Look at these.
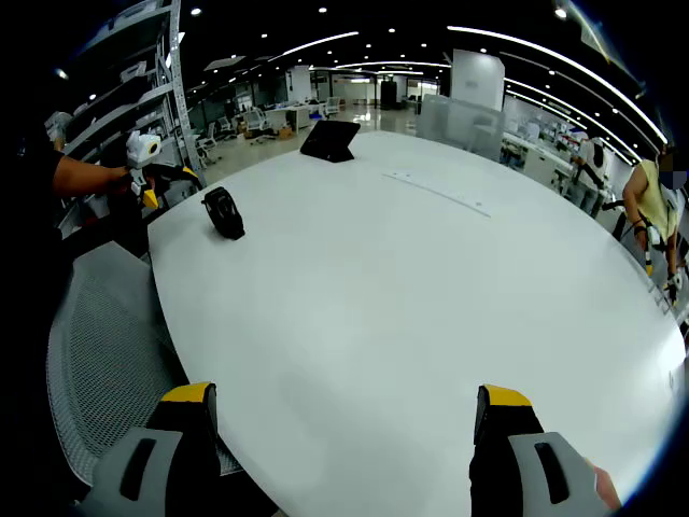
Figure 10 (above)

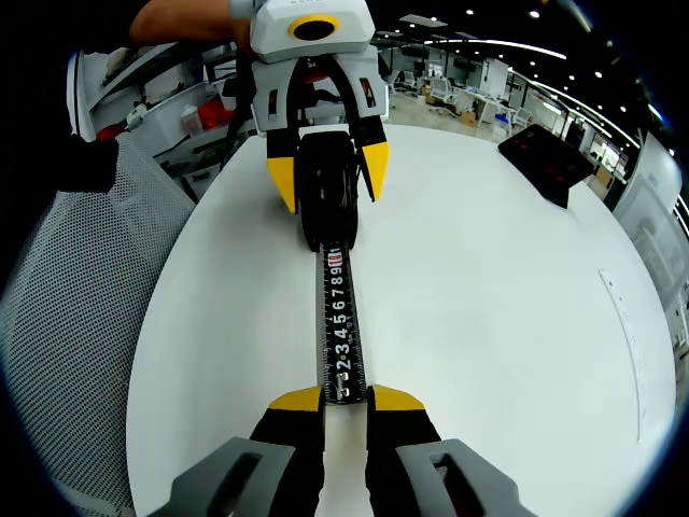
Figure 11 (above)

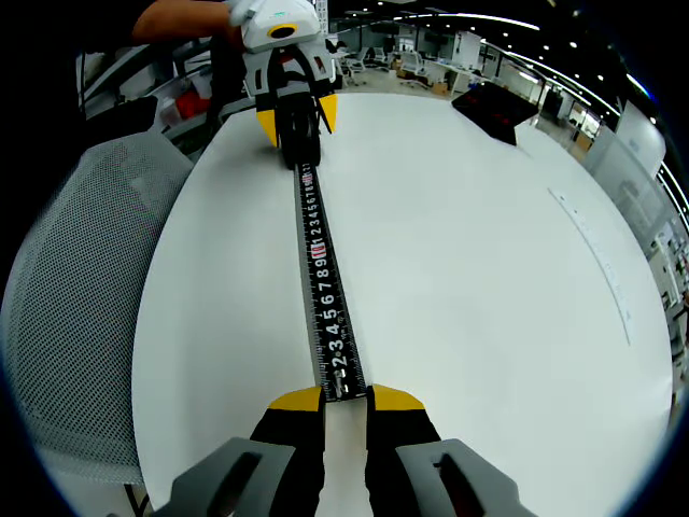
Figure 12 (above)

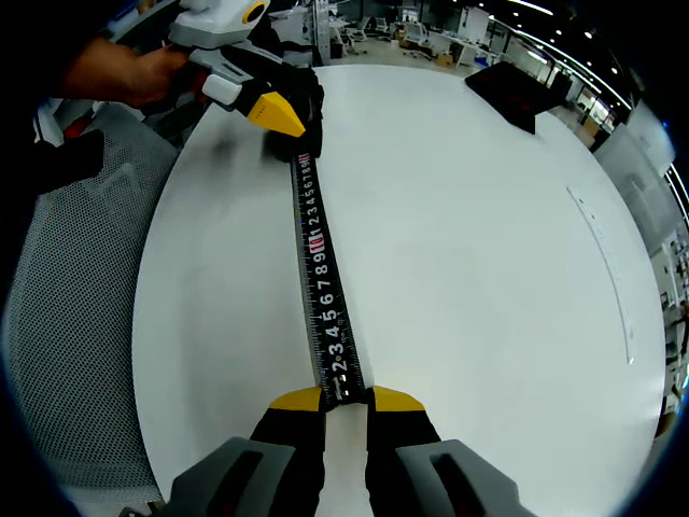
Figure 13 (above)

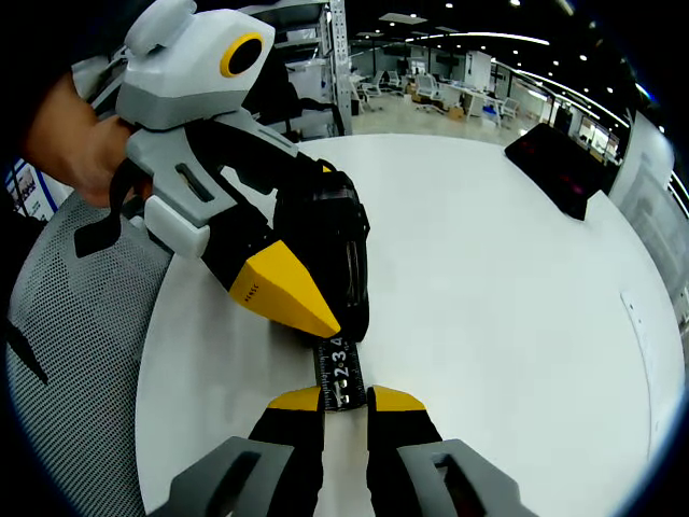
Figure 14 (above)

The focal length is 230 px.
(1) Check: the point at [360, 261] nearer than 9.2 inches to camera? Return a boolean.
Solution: True
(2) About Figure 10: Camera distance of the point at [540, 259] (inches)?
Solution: 12.1 inches.
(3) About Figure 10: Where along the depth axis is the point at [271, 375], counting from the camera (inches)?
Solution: 8.3 inches.
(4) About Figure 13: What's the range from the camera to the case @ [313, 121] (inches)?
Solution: 7.1 inches.
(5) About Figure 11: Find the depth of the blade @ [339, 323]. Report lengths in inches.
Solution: 5.6 inches.
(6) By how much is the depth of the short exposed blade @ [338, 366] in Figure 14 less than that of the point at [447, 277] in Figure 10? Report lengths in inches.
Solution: 7.1 inches.
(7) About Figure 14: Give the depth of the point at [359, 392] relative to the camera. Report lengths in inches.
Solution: 4.1 inches.
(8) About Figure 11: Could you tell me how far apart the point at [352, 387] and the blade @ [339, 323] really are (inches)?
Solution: 1.7 inches.
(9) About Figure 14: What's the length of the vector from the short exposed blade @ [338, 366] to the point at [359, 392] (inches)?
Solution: 0.7 inches.
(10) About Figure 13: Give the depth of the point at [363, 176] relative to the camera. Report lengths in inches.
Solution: 7.5 inches.
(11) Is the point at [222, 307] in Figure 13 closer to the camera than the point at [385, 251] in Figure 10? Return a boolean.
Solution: True
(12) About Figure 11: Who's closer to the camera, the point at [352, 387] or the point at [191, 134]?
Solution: The point at [352, 387].
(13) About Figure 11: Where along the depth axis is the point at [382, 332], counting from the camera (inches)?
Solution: 5.9 inches.
